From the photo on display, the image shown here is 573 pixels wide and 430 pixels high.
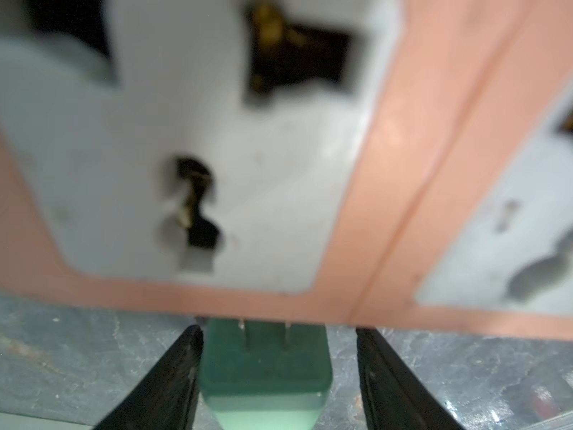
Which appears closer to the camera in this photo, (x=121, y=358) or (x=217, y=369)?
(x=217, y=369)

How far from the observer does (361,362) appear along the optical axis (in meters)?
0.10

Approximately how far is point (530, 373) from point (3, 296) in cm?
24.8

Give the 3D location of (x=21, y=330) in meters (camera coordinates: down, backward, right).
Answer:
(0.045, -0.098, -0.112)

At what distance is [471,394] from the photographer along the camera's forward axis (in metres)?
0.15

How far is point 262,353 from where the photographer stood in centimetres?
7.5

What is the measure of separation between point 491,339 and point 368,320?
112 mm

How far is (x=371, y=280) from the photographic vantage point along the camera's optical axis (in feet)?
0.12

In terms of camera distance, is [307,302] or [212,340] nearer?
[307,302]

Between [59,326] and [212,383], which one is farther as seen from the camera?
[59,326]

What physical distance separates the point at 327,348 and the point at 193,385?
0.166 feet

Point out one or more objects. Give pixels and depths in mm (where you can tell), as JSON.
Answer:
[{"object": "green adapter", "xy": [264, 371], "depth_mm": 72}, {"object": "orange power strip", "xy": [367, 224]}]

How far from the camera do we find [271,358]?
2.93 inches

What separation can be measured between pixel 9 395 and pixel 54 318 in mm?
100

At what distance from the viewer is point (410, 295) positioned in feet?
0.13

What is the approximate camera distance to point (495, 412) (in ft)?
0.58

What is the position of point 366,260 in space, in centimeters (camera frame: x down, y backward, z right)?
(0.6, -3.5, 1.1)

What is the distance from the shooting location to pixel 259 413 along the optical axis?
0.08 metres
